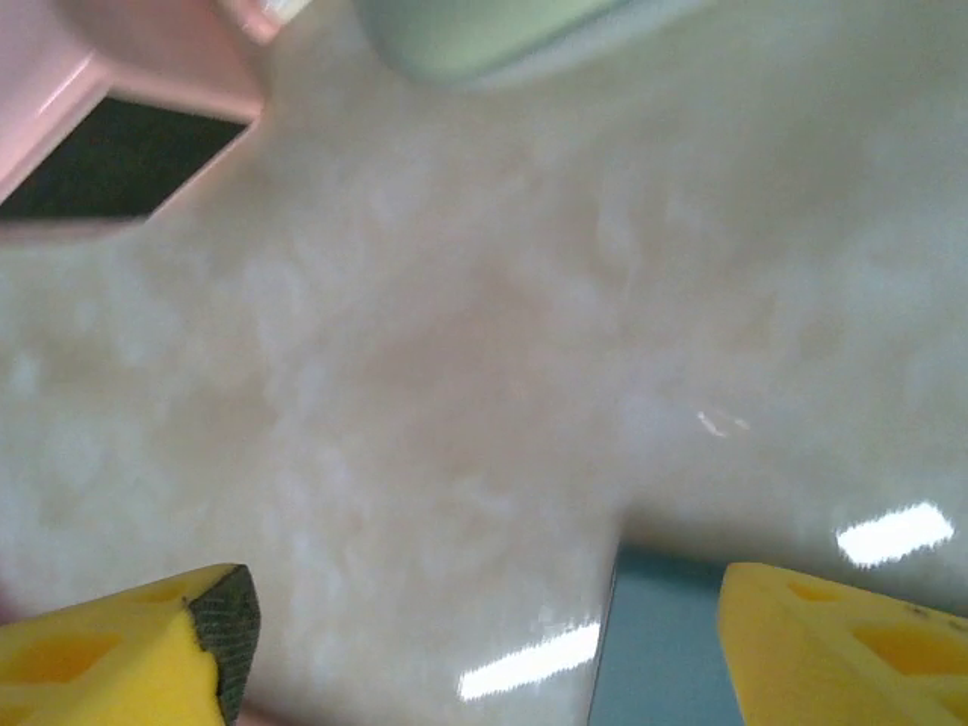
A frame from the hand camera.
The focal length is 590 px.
(1) How far must the jaws travel forward to reach the level of the pink squarish block at x=105, y=91?
Solution: Approx. 1.8 inches.
(2) Tell me if the tool tip is pointed at the pink squarish block at x=105, y=91 with no more than 2 inches of miss. Reply YES or NO.
Solution: NO.
